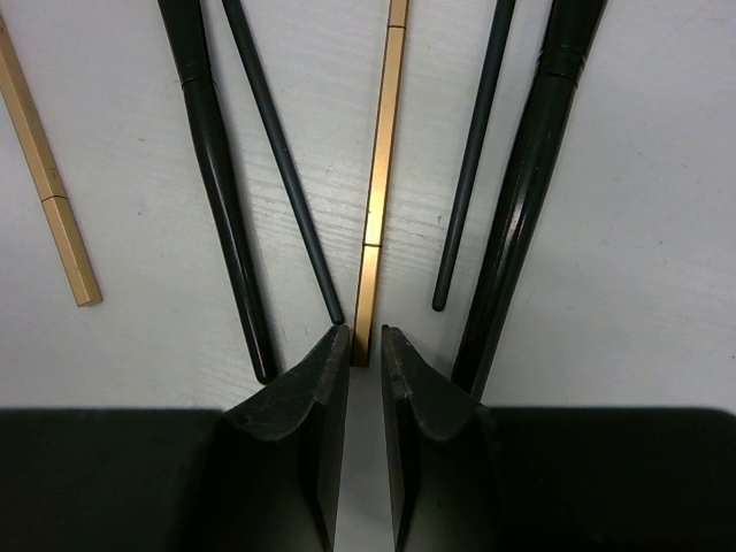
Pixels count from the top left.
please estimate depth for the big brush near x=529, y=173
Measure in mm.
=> 141 millimetres
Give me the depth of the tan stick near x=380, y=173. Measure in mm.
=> 150 millimetres
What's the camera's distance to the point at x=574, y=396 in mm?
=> 146 millimetres
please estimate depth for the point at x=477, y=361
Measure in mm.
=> 142 millimetres
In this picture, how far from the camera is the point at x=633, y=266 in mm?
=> 145 millimetres
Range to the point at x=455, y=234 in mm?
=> 148 millimetres
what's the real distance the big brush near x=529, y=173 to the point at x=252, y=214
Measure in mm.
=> 92 millimetres
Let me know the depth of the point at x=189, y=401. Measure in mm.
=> 156 millimetres
